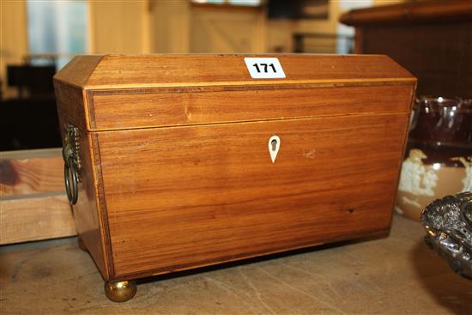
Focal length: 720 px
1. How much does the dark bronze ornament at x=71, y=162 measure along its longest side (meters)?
0.07 m
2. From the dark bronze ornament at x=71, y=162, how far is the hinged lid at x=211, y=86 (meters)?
0.14 m
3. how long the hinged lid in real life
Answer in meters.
0.29 m
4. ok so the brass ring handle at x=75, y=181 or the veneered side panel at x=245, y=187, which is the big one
The veneered side panel
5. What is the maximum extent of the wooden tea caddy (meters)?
0.29 m
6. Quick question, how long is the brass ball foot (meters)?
0.03 m
